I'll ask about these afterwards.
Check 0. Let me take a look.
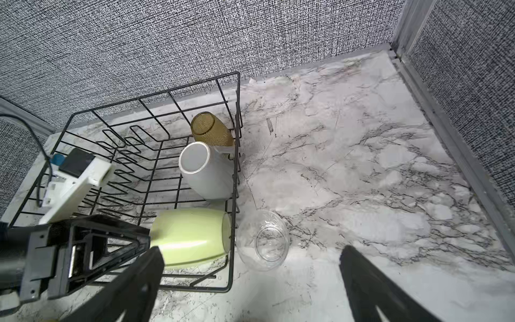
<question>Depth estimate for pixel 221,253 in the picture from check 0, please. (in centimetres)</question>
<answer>25.4 centimeters</answer>
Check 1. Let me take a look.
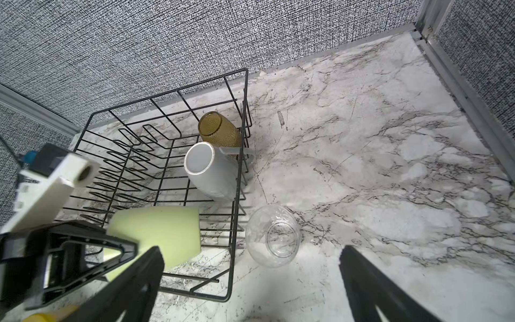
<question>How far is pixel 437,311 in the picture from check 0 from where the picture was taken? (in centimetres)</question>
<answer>22.5 centimeters</answer>
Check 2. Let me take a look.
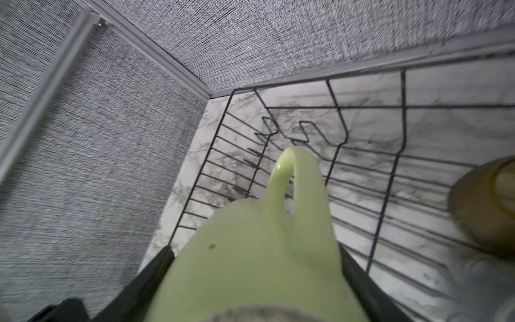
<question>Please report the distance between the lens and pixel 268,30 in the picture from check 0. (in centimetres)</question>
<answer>44.3 centimeters</answer>
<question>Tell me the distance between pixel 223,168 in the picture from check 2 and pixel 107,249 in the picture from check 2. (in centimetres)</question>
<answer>48.2 centimeters</answer>
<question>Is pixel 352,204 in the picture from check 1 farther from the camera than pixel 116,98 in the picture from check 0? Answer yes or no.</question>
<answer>no</answer>
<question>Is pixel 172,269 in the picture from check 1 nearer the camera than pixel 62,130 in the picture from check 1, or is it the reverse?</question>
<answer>pixel 172,269 in the picture from check 1</answer>
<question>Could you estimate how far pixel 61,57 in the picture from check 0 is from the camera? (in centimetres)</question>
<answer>49.3 centimeters</answer>
